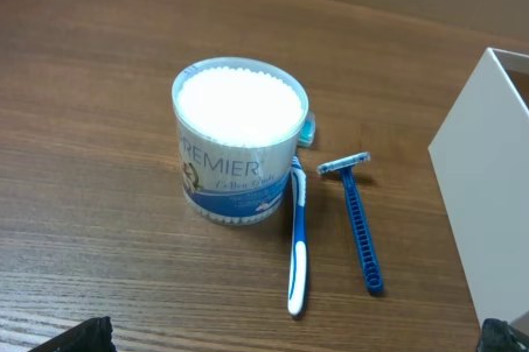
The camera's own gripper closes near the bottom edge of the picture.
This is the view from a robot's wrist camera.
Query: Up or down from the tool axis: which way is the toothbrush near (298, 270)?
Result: In the gripper frame, pointing straight at the toothbrush near (298, 270) requires the gripper to move down.
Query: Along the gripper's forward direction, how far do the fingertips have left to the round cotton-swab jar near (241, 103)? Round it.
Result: 15 centimeters ahead.
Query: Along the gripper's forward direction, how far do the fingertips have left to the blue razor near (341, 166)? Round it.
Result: 21 centimeters ahead.
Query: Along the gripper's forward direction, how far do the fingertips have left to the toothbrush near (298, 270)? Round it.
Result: 12 centimeters ahead.
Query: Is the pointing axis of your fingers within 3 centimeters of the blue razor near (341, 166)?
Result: Nope.
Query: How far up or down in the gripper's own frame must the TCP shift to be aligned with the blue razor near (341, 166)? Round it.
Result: The up/down offset of the blue razor near (341, 166) from the tool axis, in the end effector's frame, is 3 centimeters down.
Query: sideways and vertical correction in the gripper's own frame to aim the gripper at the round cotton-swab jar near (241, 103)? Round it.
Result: It's 3 centimeters to the left and 3 centimeters up.
